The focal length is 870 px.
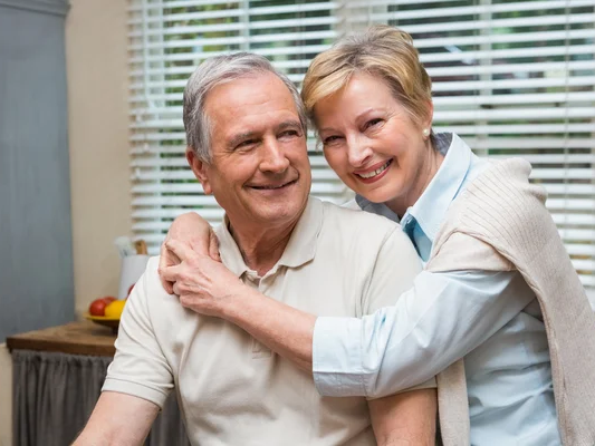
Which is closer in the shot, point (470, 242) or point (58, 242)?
point (470, 242)

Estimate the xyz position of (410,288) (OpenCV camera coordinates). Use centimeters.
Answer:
(22, 12, 166)

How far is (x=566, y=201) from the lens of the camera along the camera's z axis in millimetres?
2991

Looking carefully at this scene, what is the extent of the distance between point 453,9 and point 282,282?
1700 millimetres

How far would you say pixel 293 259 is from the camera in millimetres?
1729

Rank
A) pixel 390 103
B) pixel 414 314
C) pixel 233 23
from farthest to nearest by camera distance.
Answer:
pixel 233 23 → pixel 390 103 → pixel 414 314

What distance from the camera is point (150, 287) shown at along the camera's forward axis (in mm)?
1798

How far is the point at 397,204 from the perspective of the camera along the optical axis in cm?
189

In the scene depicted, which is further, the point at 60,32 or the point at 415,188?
the point at 60,32

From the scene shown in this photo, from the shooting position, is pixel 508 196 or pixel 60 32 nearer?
pixel 508 196

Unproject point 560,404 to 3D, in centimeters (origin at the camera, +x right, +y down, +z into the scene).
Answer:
(48, 33, 157)

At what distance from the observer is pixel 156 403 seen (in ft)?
5.71

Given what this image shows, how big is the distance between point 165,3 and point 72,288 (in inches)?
49.3

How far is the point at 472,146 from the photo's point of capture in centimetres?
311

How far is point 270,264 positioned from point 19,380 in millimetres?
1758

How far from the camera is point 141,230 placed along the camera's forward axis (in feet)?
12.1

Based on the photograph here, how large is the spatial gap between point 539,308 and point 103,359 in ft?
5.90

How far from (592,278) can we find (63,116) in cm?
221

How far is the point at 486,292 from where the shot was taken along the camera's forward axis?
59.0 inches

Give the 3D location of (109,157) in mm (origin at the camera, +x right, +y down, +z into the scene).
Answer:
(-794, -277, 3698)

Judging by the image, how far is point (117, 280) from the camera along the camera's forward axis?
12.1 ft

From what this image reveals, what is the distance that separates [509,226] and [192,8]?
7.86ft

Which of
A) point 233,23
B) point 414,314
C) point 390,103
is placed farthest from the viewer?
point 233,23
